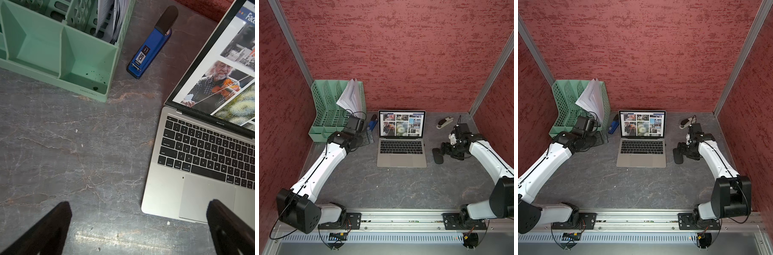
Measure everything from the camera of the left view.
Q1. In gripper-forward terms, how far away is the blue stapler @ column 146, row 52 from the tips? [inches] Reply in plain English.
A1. The approach-axis offset between the TCP and the blue stapler @ column 146, row 52 is 10.2 in.

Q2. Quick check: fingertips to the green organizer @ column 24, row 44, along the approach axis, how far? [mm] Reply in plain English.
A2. In the pointing direction, the distance still to close between the jaws and the green organizer @ column 24, row 44 is 223 mm.

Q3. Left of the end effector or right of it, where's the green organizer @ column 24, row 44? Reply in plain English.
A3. Aligning the TCP with the green organizer @ column 24, row 44 requires a shift to the left.

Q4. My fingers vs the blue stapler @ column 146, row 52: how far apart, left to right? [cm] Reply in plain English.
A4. In the left-right direction, the blue stapler @ column 146, row 52 is displaced from the claw by 1.5 cm right.

